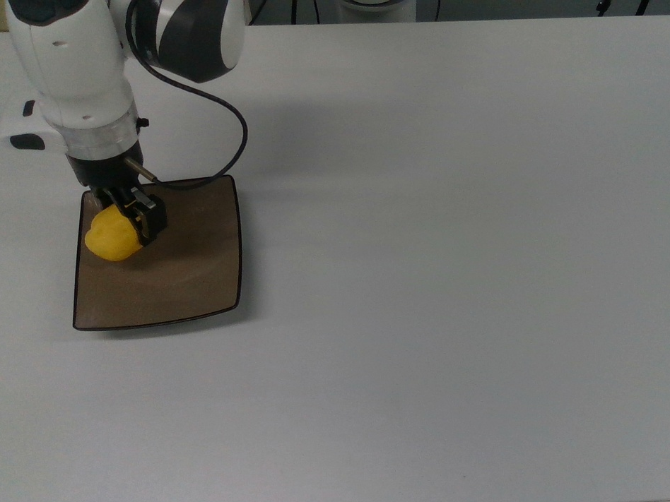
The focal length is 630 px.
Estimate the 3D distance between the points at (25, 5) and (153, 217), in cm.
26.9
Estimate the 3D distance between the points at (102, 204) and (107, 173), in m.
0.142
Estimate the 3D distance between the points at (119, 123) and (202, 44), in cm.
12.0
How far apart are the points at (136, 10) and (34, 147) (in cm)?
17.8
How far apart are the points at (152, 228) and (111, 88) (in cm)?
20.1
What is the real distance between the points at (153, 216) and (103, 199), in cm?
11.4
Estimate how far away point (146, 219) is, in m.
0.726
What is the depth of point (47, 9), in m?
0.521
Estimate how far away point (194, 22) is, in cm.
59.9
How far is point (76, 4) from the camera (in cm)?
52.8
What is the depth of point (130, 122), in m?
0.647
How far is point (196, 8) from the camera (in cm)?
59.8
